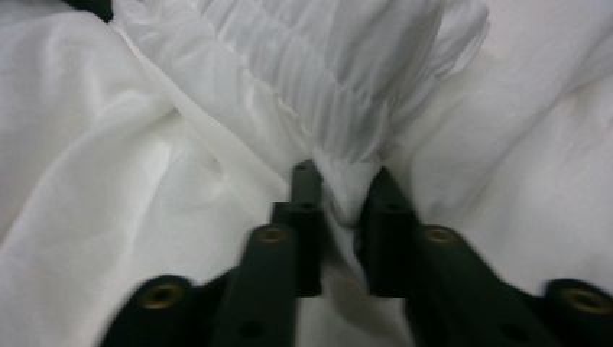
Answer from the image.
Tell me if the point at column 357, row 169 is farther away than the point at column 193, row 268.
nope
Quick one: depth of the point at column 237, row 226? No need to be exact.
Estimated at 12 centimeters.
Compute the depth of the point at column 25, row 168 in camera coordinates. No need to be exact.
15 centimeters or so.
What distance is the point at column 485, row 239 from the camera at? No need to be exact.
That's 10 centimeters.
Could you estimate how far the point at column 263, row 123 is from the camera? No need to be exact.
12 centimeters, roughly.
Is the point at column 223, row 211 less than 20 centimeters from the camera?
yep
